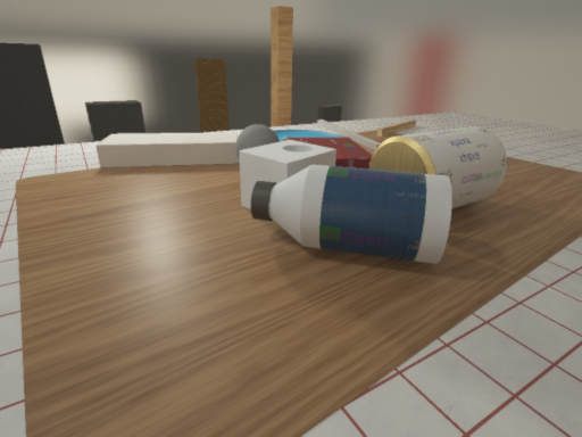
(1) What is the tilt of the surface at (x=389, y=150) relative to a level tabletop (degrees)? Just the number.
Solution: 89
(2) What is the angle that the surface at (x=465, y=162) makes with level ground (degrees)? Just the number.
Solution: 60
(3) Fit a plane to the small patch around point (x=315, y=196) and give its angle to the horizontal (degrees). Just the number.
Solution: 54
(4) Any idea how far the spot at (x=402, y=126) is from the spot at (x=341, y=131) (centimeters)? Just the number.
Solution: 15.0
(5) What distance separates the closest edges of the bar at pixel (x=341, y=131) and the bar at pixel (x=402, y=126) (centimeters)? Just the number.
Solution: 5.5
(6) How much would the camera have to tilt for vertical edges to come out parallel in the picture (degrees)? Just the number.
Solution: 24
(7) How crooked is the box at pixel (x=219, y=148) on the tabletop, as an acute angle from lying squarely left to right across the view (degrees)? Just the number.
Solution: 10
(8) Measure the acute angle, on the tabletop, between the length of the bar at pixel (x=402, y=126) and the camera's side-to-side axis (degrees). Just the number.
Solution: 49
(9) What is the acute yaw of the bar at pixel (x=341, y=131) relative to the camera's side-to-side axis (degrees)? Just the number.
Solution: 72
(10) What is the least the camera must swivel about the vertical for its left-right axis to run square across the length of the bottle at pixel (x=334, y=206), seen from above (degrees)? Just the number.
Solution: 77
